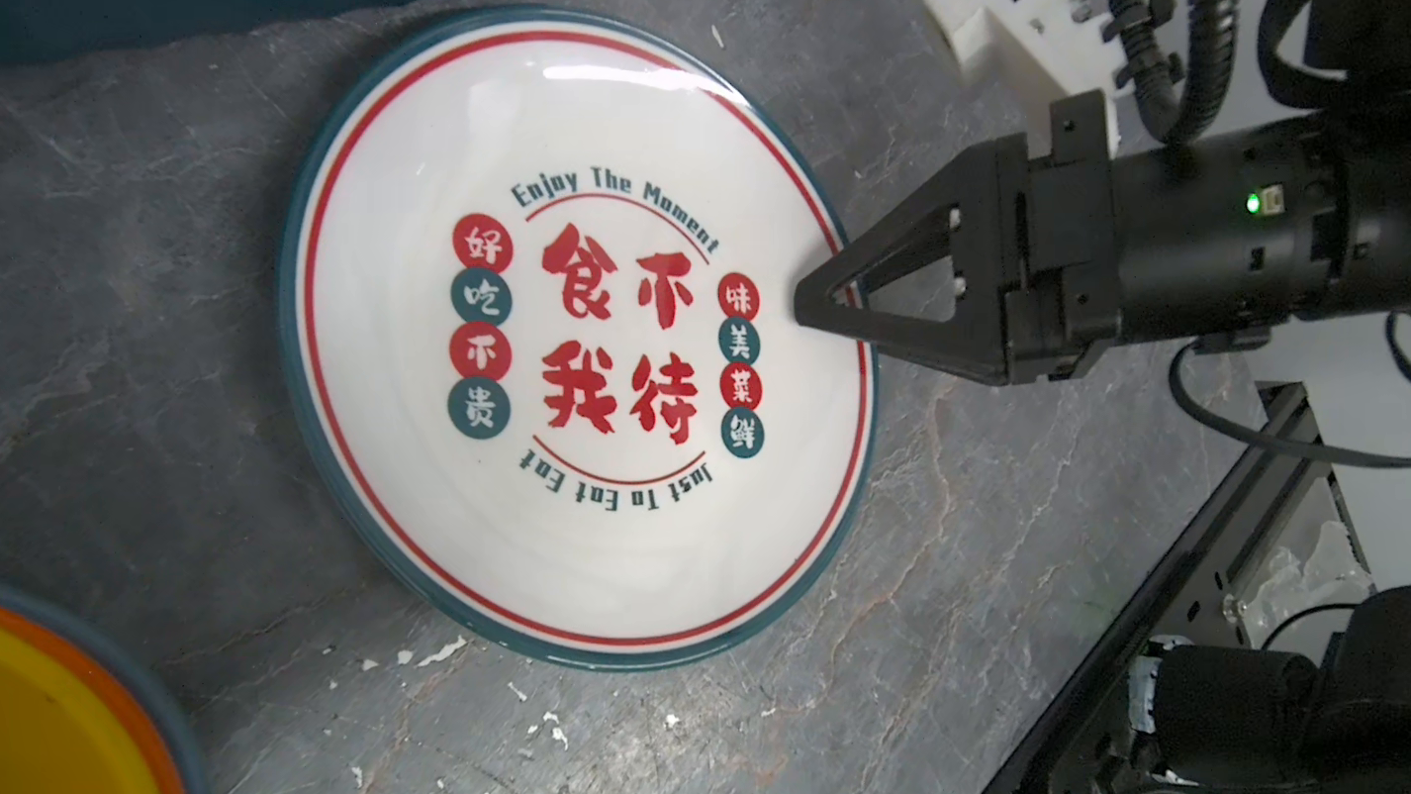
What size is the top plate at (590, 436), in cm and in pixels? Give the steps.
Actual span ~ 19.6 cm
Edge pixels: (489, 12), (658, 666)
Span in pixels = sqrt((658 - 489)**2 + (666 - 12)**2) = 675 px
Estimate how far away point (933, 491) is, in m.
0.299
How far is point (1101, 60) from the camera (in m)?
0.212
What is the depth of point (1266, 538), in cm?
43.0
